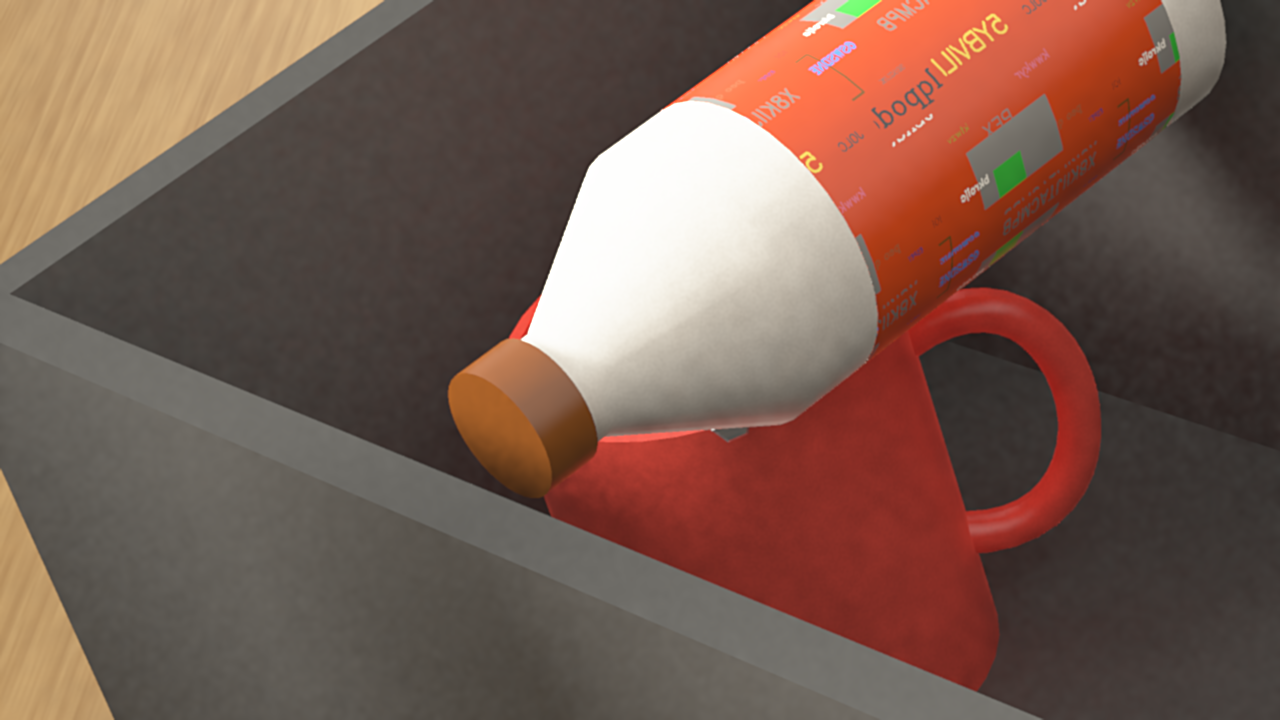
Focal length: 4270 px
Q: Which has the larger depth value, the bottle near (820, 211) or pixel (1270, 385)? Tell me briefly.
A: I'd go with pixel (1270, 385).
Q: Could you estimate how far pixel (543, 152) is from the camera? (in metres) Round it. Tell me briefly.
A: It's roughly 1.01 m from the lens.
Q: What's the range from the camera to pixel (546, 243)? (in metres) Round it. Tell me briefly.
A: That's 1.01 m.
